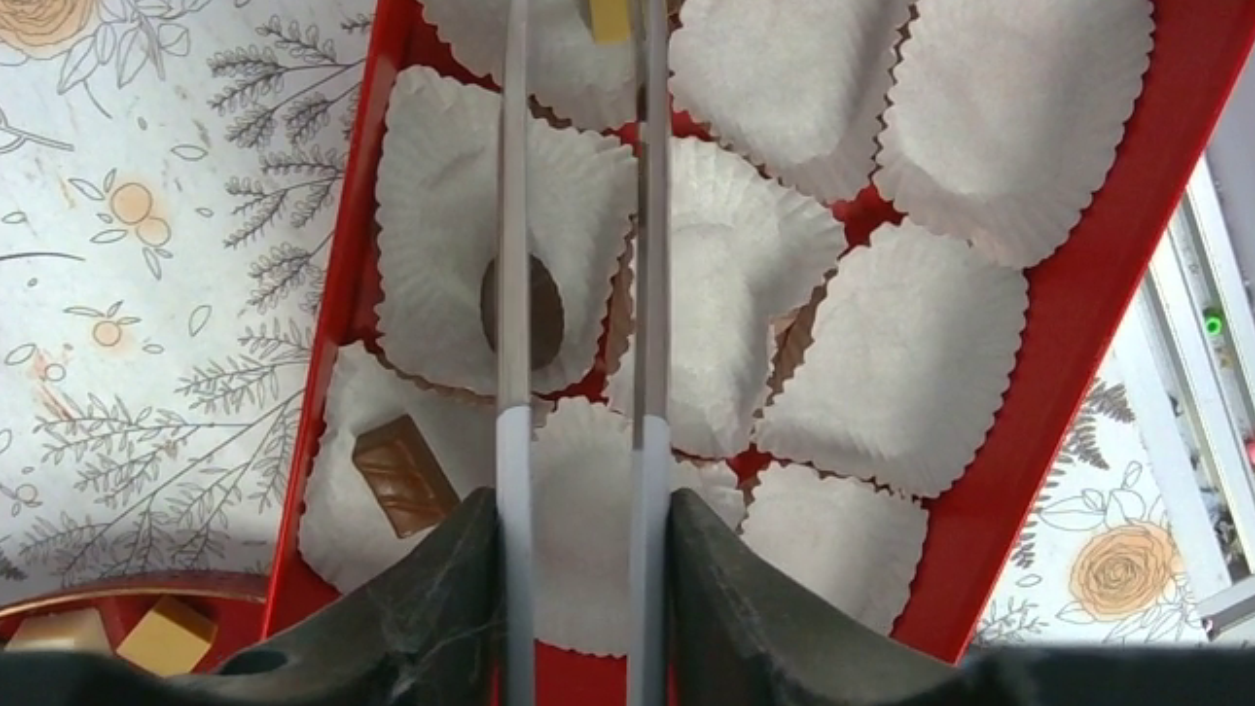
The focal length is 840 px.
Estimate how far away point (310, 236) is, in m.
0.26
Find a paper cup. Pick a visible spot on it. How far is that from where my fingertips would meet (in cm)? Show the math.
Where the fingertips would meet: pixel (583, 508), depth ≈ 14.9 cm
Paper cup: pixel (1030, 45), depth ≈ 23.5 cm
Ahead = object depth − fingertip depth = 23.5 − 14.9 = 8.6 cm
Right of the fingertips ≈ 12.6 cm
Down from the fingertips ≈ -12.0 cm
Straight-line distance = √(ahead² + right² + down²) = √(8.6² + 12.6² + (-12.0)²) = 19.4 cm
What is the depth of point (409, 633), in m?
0.08
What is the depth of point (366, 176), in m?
0.21
